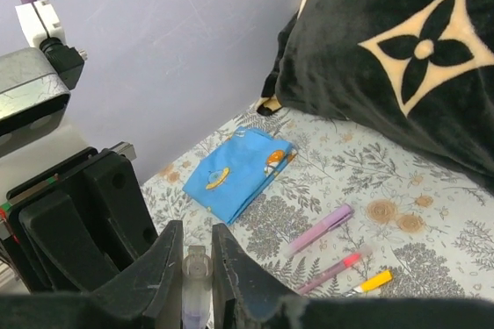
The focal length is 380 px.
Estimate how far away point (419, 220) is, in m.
0.499
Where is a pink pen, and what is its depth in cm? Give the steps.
Location: (340, 215)
Opposite edges: (284, 255), (350, 208)
Size in pixels = √((350 − 284)² + (255 − 208)²) = 81 px
True size ≈ 11.6 cm
Depth = focal length × true size ÷ size in pixels = 380 × 11.6 ÷ 81 = 54.4 cm
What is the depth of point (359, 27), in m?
0.494
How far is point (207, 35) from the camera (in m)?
0.744
